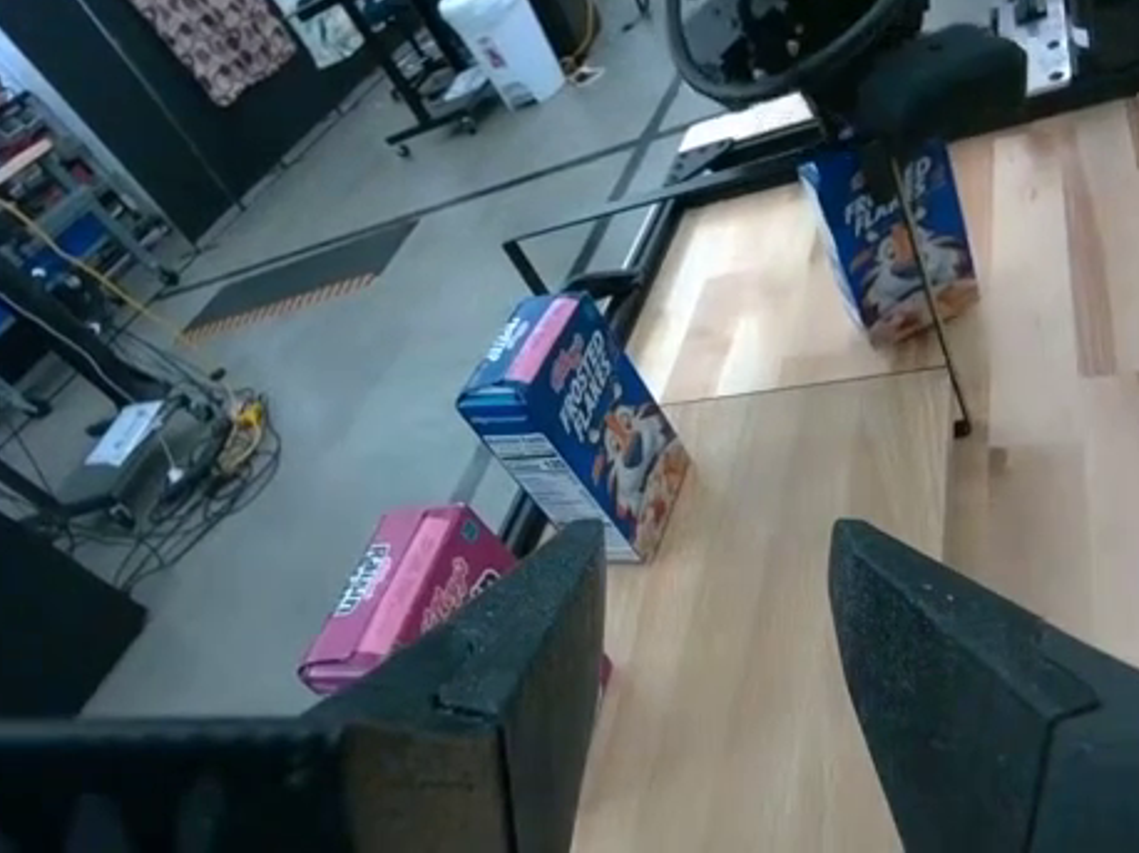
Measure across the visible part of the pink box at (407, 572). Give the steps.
Actual size: about 7.4 cm
Opposite edges: (304, 654), (476, 519)
Apparent size = sqrt((476 - 304)^2 + (654 - 519)^2) = 219 px
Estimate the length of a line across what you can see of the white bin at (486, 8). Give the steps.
Actual size: about 35.3 cm
Opposite edges: (474, 53), (538, 26)
Apparent size = sqrt((538 - 474)^2 + (53 - 26)^2) = 69 px
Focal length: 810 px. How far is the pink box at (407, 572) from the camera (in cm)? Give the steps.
Depth = focal length * actual size / apparent size = 810 * 7.4 / 219 = 27.4 cm
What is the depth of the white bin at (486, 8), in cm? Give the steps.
Depth = focal length * actual size / apparent size = 810 * 35.3 / 69 = 414.4 cm
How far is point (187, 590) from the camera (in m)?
2.42
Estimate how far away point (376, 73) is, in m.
6.18
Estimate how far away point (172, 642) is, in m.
2.25
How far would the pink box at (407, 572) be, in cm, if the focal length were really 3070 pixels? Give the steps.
Depth = focal length * actual size / apparent size = 3070 * 7.4 / 219 = 103.7 cm
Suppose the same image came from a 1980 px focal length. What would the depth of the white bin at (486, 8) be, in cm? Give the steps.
Depth = focal length * actual size / apparent size = 1980 * 35.3 / 69 = 1013.0 cm
